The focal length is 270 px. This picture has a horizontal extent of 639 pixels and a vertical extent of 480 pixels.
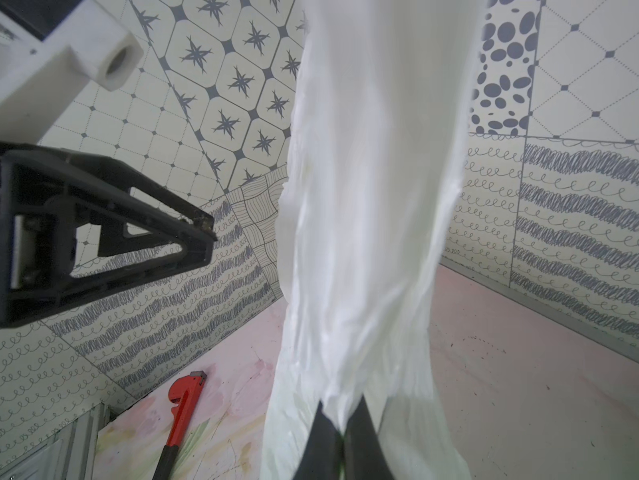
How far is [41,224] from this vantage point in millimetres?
115

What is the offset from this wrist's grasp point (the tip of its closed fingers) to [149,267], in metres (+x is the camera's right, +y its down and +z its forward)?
(-0.091, -0.036, 0.043)

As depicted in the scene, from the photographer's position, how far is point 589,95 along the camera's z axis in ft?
0.92

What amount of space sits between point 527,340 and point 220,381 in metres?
0.54

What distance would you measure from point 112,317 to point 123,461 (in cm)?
22.5

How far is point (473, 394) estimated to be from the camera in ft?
1.22

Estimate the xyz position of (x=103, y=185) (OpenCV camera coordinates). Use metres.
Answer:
(-0.094, -0.022, 0.123)

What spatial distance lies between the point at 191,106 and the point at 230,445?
531 mm

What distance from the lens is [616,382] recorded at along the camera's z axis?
0.33 meters

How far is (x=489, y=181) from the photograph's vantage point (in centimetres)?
42.7

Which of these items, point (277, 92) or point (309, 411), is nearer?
point (309, 411)

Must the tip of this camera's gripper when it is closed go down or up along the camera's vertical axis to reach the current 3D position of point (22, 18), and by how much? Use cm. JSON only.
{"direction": "up", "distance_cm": 14.1}

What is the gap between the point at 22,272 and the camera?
0.11 metres

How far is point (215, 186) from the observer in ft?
1.82

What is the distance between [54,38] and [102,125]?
1.265 ft

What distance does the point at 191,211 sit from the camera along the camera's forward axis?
215 millimetres

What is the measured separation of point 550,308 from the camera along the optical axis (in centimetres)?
43.9

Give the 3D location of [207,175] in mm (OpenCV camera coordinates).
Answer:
(-219, -119, 541)

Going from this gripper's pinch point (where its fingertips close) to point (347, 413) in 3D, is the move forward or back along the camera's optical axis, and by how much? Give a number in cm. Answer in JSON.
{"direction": "back", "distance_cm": 2.2}

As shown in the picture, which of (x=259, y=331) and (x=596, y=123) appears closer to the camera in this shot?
(x=596, y=123)

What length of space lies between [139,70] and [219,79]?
4.76 inches

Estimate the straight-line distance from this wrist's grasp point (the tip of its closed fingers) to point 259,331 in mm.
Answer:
535

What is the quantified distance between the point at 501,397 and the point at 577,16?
0.43 m

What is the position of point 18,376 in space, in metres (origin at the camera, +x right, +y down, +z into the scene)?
(-0.513, 0.217, 0.499)

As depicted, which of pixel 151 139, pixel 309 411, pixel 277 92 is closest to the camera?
pixel 309 411

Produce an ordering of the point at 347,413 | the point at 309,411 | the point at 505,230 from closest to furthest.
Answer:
1. the point at 347,413
2. the point at 309,411
3. the point at 505,230

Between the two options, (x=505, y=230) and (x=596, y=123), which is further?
(x=505, y=230)
